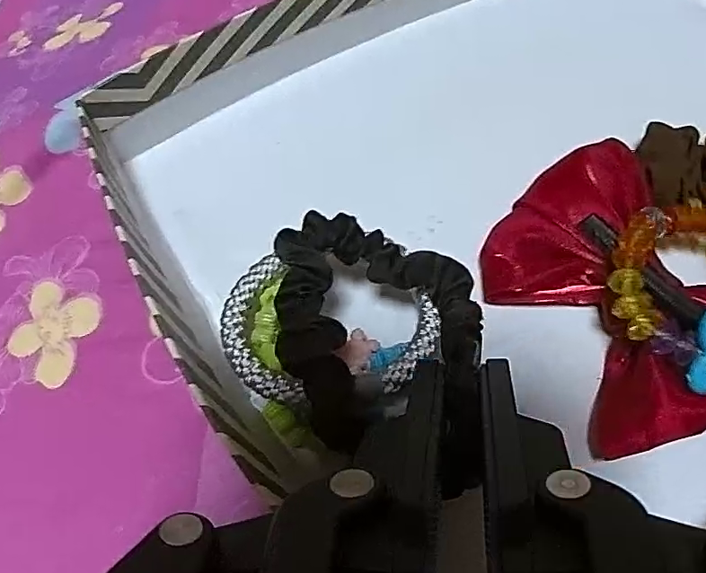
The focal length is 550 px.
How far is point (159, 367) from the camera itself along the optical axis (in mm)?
157

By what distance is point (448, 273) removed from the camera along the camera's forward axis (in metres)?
0.14

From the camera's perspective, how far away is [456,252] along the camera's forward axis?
16.6 centimetres

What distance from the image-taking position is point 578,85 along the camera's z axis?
20.3 centimetres

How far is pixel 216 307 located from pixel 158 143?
78 mm

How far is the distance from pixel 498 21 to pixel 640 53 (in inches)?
2.75

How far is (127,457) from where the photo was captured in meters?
0.14

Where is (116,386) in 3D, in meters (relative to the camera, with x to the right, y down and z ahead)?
(-0.072, 0.031, 0.154)

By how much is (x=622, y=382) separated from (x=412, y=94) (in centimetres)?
13.4

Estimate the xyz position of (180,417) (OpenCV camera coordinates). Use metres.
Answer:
(-0.050, 0.037, 0.148)

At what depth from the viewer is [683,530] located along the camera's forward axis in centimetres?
6.5

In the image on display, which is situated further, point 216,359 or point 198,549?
point 216,359

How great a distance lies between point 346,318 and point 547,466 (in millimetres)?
82

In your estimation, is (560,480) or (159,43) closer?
(560,480)

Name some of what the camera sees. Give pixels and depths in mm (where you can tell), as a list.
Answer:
- black scrunchie (377, 251): 144 mm
- checked bangle (240, 298)

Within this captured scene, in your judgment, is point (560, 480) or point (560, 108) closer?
point (560, 480)

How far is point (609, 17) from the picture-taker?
23.0 cm

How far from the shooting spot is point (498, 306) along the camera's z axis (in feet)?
0.51
